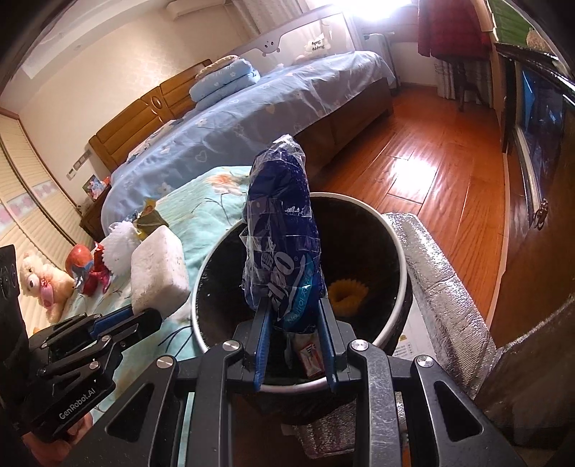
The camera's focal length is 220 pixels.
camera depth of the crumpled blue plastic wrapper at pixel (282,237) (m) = 0.11
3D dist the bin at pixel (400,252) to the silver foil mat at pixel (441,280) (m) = 0.27
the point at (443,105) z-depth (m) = 1.22
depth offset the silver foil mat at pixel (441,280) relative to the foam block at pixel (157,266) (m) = 0.19
